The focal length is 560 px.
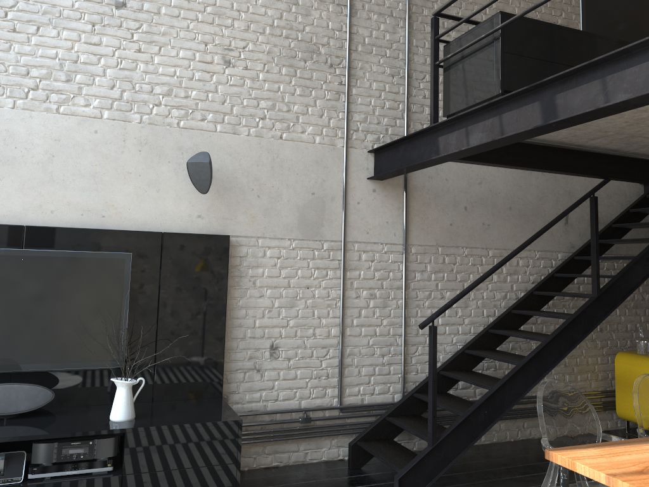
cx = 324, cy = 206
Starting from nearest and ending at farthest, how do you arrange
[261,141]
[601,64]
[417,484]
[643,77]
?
[643,77] < [601,64] < [417,484] < [261,141]

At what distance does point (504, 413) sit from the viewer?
155 inches

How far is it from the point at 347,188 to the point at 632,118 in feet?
6.96

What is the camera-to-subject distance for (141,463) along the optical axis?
10.6 ft

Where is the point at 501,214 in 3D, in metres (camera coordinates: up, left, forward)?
(-0.07, -1.65, 5.23)

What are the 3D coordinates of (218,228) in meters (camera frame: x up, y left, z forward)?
(-0.16, 0.80, 4.23)

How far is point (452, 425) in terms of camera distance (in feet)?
12.5

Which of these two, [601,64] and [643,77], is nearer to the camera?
[643,77]

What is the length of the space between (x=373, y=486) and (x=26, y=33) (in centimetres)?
395

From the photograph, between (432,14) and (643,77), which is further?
(432,14)

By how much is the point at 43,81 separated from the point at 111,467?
2.55 meters

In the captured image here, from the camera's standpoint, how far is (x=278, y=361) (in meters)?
4.31

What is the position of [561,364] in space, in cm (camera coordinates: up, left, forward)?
(-150, -225, 534)

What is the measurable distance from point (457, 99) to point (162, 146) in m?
2.13

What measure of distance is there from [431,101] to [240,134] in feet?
4.86

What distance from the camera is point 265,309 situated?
4.31 metres

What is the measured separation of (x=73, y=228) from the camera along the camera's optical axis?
3.77 m

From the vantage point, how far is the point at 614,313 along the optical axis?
565 centimetres

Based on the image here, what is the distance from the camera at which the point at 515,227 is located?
5.28 metres

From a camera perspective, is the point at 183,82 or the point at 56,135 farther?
the point at 183,82

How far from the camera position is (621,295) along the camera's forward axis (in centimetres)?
447

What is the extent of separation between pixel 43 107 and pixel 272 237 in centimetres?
186

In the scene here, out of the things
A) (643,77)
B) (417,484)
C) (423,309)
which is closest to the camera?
(643,77)
